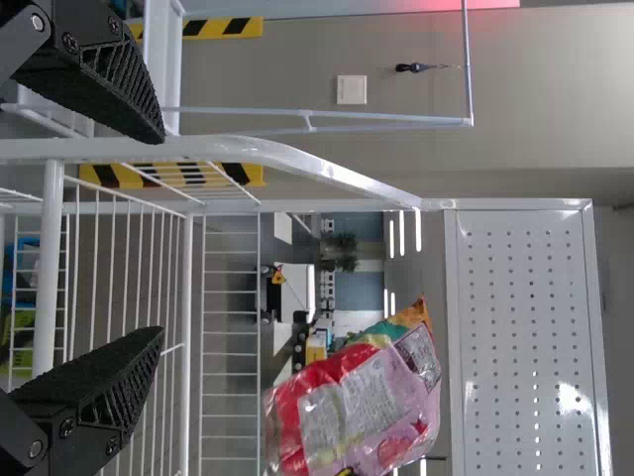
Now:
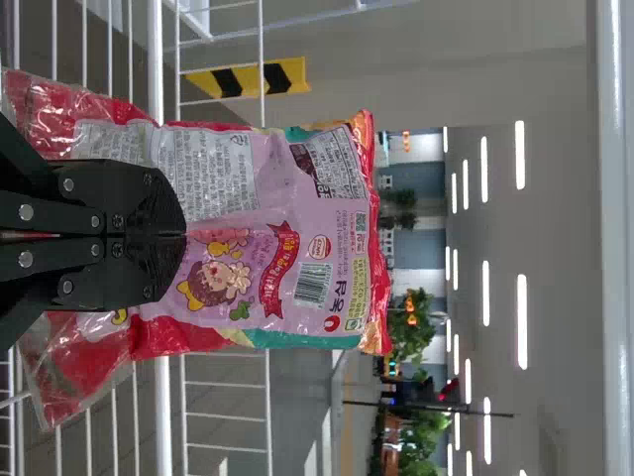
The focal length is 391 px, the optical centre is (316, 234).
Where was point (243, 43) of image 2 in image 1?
hidden
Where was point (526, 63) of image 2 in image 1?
[442, 175]
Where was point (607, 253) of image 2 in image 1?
[453, 415]
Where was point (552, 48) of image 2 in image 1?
[460, 167]
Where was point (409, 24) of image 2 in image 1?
[351, 138]
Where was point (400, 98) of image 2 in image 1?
[343, 188]
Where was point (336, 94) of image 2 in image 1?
[288, 184]
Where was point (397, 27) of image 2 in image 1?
[341, 139]
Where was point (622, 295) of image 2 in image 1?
[461, 438]
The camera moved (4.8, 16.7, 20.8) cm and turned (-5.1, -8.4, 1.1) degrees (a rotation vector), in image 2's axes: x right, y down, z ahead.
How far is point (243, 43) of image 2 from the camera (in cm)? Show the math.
In image 1: hidden, so can't triangulate
Depth by eye ≈ 140.8 cm
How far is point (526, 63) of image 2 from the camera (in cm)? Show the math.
In image 1: (442, 175)
Lens distortion: small
Corrected for the turn = (442, 175) rotated by (5.1, 8.4, -1.1) degrees = (510, 131)
Shift in y = 131 − 63 = 68 px
Pixels from centre = 131 − 234 = -103 px
Depth = (focal length × move down − pixels from centre × move ahead) / shift = (391 × 16.7 − (-103) × 20.8) / 68 = (6529.7 − (-2142.4)) / 68 = 8672.1 / 68 = 127.5 cm
